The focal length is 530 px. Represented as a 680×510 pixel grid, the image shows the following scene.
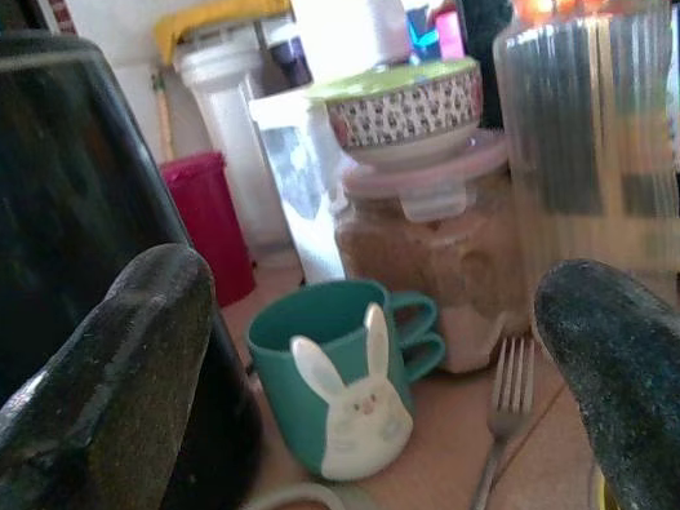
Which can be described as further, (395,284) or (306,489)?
(395,284)

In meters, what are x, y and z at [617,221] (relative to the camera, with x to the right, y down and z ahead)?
(0.150, -0.018, 0.276)

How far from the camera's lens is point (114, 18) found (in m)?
0.624

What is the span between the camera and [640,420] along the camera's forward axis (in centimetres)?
6.7

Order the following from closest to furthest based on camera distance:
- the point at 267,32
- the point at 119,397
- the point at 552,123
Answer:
the point at 119,397, the point at 552,123, the point at 267,32

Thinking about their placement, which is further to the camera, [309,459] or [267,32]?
[267,32]

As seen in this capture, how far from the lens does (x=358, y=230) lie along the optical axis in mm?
323

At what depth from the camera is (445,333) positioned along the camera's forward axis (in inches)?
12.22

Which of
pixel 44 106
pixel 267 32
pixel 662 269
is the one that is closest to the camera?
pixel 44 106

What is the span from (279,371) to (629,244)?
0.662 ft

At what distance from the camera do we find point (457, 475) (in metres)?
0.273

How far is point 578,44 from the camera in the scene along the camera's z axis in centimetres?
23.9

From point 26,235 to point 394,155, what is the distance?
7.34 inches

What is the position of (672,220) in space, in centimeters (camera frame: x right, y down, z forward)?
(19.3, -2.0, 29.5)

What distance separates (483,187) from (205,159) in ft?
1.049

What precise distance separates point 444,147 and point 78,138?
189 mm

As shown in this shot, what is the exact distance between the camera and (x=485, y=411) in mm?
311

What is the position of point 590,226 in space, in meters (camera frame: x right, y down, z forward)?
(0.136, -0.016, 0.279)

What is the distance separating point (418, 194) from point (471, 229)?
3.7cm

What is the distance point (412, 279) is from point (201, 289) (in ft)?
0.727

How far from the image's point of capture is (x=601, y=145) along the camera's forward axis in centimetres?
25.9

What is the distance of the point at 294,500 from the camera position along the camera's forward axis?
276 mm

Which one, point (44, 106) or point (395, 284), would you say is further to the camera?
point (395, 284)
